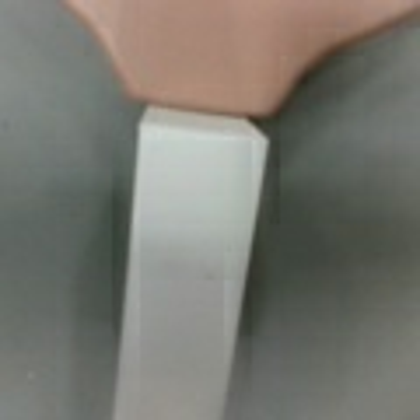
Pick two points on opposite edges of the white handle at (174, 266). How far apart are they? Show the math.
Physical size ≈ 1.9 cm
Edge pixels: (130, 263), (242, 272)
Size in the image = √((242 - 130)² + (272 - 263)²) = 112 px
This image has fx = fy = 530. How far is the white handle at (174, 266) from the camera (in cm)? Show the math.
Distance = focal length · physical size / size in the image = 530 · 1.9 / 112 = 9.0 cm
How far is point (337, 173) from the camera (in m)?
0.129
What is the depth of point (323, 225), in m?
0.133
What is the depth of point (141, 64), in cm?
10.2
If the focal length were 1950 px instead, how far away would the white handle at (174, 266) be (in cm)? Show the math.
Distance = focal length · physical size / size in the image = 1950 · 1.9 / 112 = 33.1 cm
